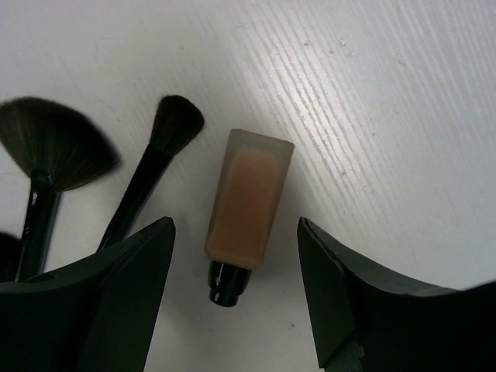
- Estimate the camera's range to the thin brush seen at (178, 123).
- 16.3 cm
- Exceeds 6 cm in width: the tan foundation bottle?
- No
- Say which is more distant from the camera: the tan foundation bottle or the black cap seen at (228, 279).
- The black cap
